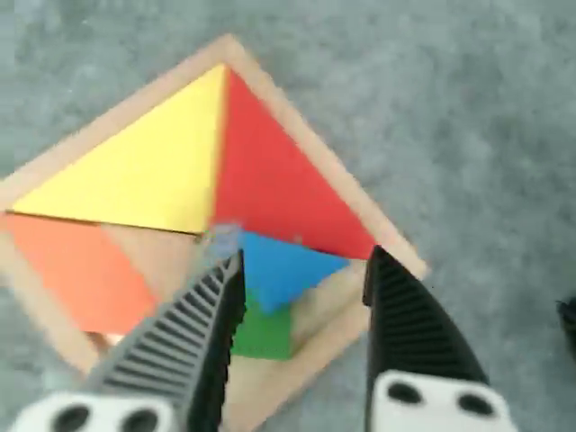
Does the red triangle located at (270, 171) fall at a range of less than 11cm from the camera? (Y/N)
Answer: N.
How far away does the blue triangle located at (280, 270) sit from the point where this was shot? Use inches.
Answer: 5.5in.
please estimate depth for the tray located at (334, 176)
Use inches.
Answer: 6.1in.
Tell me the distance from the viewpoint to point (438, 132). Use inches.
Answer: 6.8in.
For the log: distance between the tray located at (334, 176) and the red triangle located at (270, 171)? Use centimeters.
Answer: 2.5cm.
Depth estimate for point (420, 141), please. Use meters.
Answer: 0.172m.
